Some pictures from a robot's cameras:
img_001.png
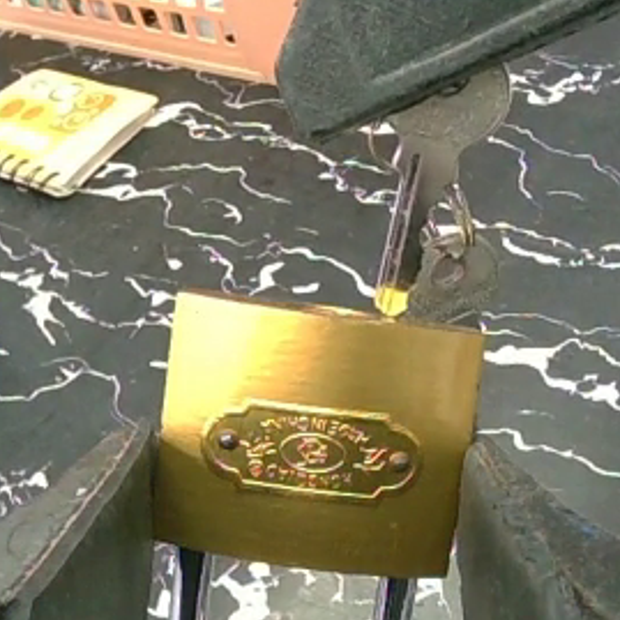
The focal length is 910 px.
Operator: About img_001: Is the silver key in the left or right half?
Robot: right
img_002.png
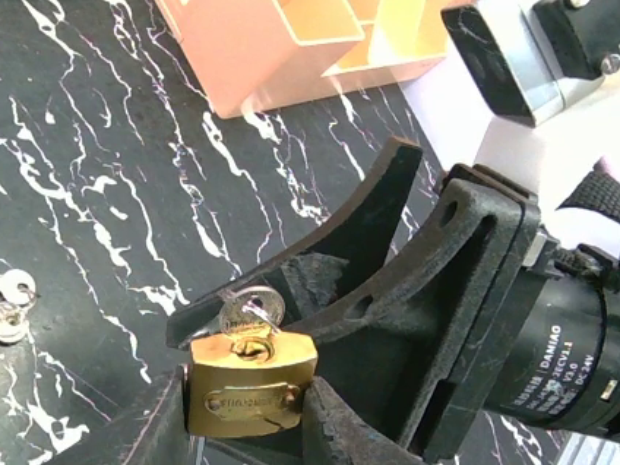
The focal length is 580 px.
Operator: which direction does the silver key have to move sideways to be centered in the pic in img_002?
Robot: right
